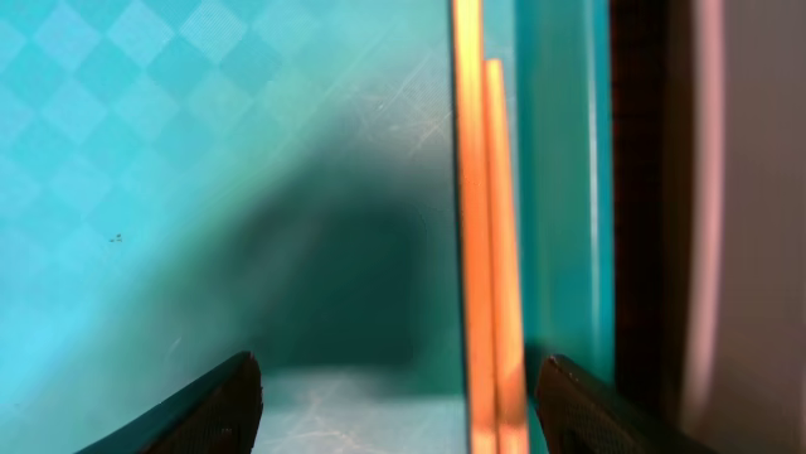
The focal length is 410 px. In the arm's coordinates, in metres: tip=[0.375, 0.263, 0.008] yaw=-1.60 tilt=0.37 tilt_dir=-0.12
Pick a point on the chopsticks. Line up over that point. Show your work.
Chopsticks: at (481, 227)
Spot straight below the gripper: (397, 356)
Offset right in the picture ≈ 0.021 m
Offset up in the picture ≈ 0.034 m
Picture right, in the arm's axes = (cos(yaw), sin(yaw)) = (cos(-1.60), sin(-1.60)) = (-0.029, -1.000)
Picture up, in the arm's axes = (-sin(yaw), cos(yaw)) = (1.000, -0.029)
Move = offset right × picture right + offset up × picture up = 0.021 × (-0.029, -1.000) + 0.034 × (1.000, -0.029) = (0.033, -0.022) m
Goal = tip + move = (0.375, 0.263) + (0.033, -0.022) = (0.408, 0.241) m
Distance to move = √(0.033² + (-0.022)²) = 0.040 m
Lined up before moving (within 0.02 m)? 0.040 ≥ 0.02, so no
